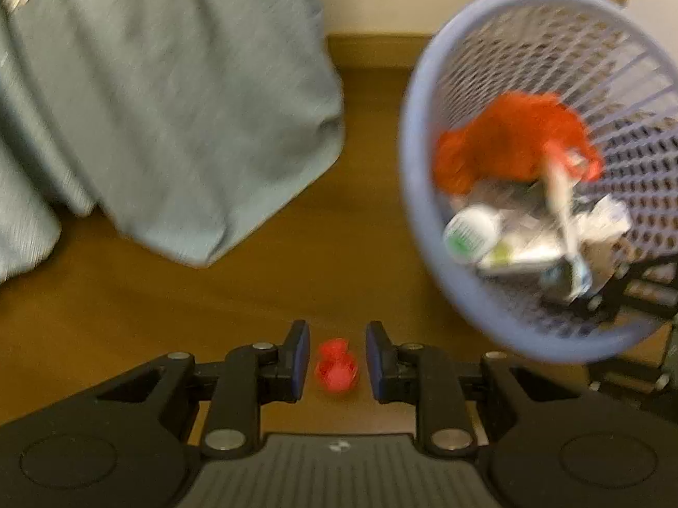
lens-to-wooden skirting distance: 634 millimetres
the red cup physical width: 35 millimetres
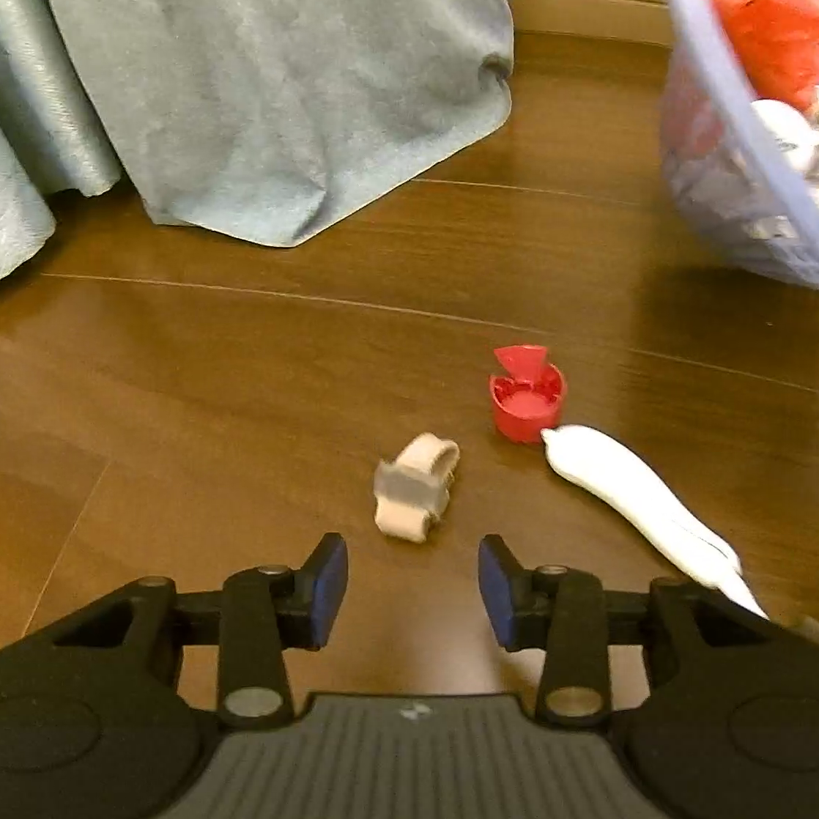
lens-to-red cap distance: 241 millimetres
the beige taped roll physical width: 31 millimetres
